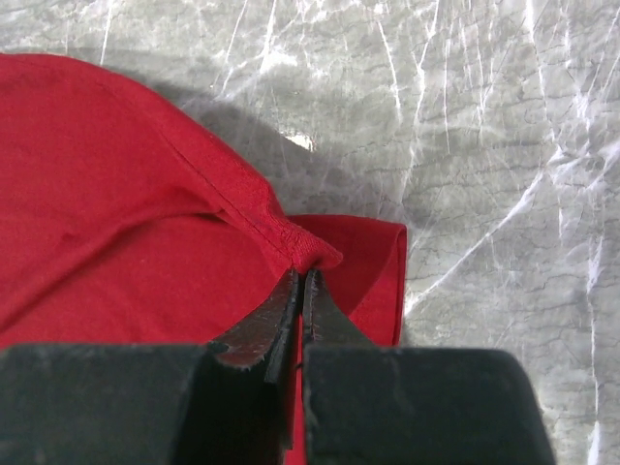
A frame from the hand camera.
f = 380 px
distance camera to pixel (x=262, y=86): 9.3 inches
measured depth of pixel (x=416, y=241): 9.0 inches
camera depth of pixel (x=470, y=90): 8.2 inches
pixel (x=524, y=291) depth value: 8.6 inches
